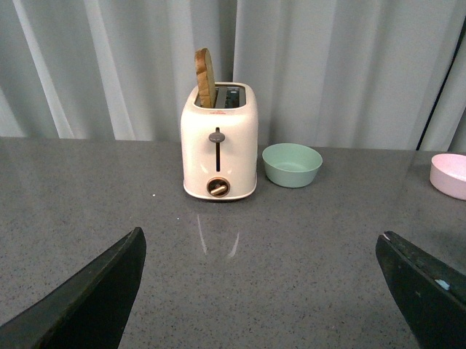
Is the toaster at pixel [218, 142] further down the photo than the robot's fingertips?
no
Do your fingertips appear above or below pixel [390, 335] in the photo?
above
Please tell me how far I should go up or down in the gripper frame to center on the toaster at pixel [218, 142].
down 10cm
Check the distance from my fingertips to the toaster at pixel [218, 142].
roughly 34cm
